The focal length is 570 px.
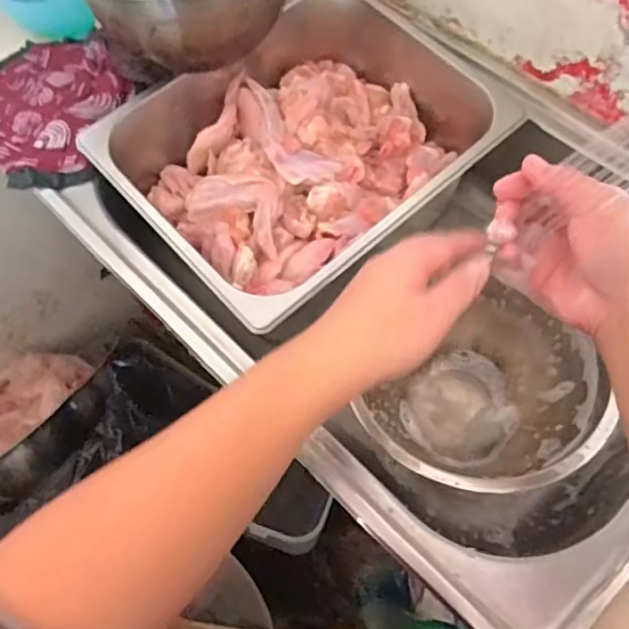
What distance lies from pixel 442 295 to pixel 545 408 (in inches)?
10.27

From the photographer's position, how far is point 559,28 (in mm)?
505

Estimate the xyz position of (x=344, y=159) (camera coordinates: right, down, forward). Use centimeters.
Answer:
(2.9, -15.0, 56.8)

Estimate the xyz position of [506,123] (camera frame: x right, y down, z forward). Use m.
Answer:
(0.172, -0.170, 0.524)

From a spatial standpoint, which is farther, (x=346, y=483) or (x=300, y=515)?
(x=300, y=515)

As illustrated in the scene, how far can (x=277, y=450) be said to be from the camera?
0.311 metres

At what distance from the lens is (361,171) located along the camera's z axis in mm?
573

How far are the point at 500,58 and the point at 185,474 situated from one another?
49.4 cm

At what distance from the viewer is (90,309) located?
1099 mm

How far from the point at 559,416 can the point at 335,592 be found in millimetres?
517

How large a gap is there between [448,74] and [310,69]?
0.144 meters

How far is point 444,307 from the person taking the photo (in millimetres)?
308

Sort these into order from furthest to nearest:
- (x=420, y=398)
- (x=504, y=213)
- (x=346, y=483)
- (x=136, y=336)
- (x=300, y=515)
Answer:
(x=136, y=336)
(x=300, y=515)
(x=420, y=398)
(x=346, y=483)
(x=504, y=213)

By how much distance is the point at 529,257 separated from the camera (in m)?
0.367

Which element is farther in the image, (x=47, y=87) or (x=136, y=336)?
(x=136, y=336)

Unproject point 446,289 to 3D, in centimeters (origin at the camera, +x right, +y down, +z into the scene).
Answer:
(7.3, -1.3, 31.6)

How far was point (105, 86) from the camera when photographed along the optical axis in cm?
58.3

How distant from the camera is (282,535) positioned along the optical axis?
754mm

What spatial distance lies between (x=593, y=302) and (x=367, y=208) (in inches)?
10.31

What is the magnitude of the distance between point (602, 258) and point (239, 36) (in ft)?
1.147

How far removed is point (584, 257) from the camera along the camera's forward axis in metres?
0.325

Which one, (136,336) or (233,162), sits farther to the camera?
(136,336)

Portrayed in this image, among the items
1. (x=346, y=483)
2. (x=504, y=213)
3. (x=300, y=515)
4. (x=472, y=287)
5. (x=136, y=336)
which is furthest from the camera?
(x=136, y=336)
